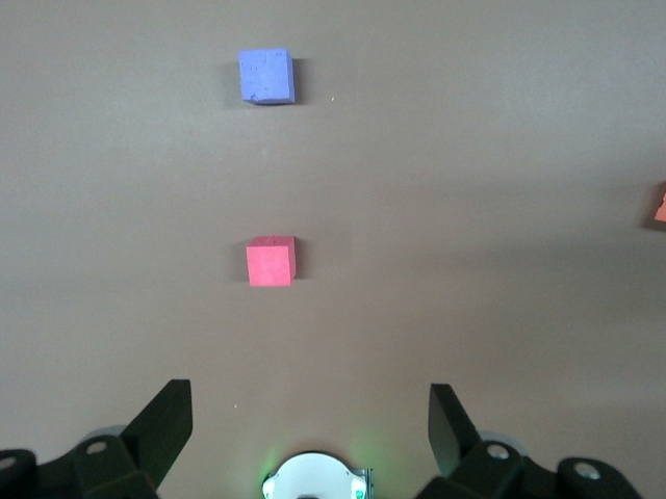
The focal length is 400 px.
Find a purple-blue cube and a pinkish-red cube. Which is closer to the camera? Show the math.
Purple-blue cube: at (266, 76), depth ≈ 50.5 cm
Pinkish-red cube: at (272, 260), depth ≈ 57.0 cm
Depths: 50.5 < 57.0
Closer to the camera: purple-blue cube
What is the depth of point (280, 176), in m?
0.596
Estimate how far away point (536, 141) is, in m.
0.575
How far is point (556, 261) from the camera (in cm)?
62.1
